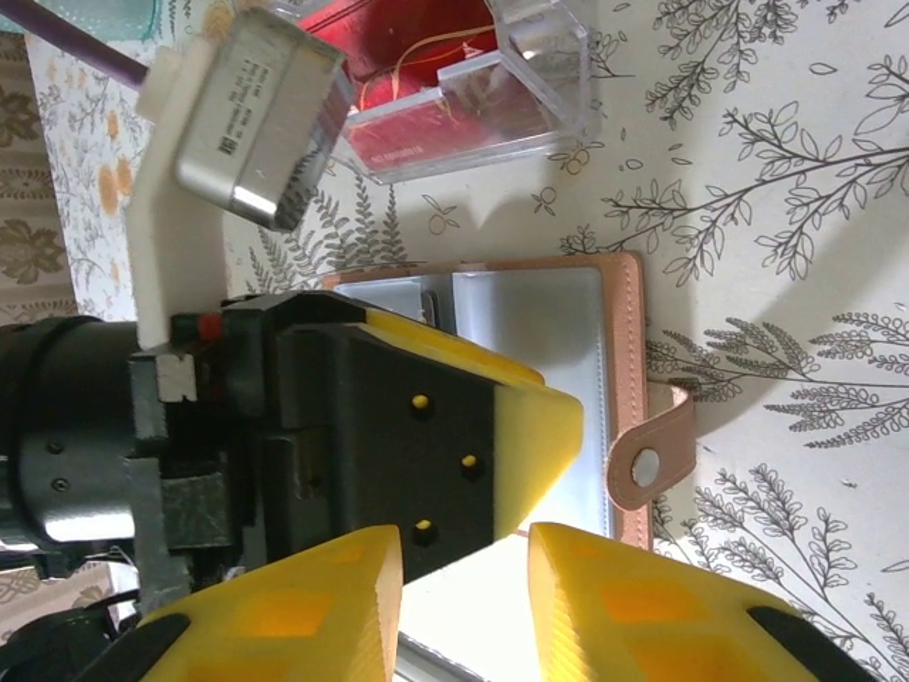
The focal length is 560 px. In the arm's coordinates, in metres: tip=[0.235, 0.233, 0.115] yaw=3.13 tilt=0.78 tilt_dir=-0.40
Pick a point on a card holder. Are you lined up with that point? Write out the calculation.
Card holder: at (645, 458)
Where the gripper would land if it went straight down: (628, 451)
Offset right in the image ≈ 0.003 m
Offset up in the image ≈ -0.003 m
Image right, in the arm's axes = (cos(yaw), sin(yaw)) = (cos(3.13), sin(3.13)) = (-1.000, 0.012)
Image up, in the arm's axes = (-sin(yaw), cos(yaw)) = (-0.012, -1.000)
Move = offset right * image right + offset up * image up = 0.003 * (-1.000, 0.012) + (-0.003) * (-0.012, -1.000) = (-0.003, 0.003) m
Goal = tip + move = (0.235, 0.233) + (-0.003, 0.003) = (0.232, 0.236) m
Distance to move = sqrt((-0.003)^2 + 0.003^2) = 0.004 m
Lined up (within 0.02 m)? 0.004 < 0.02, so yes
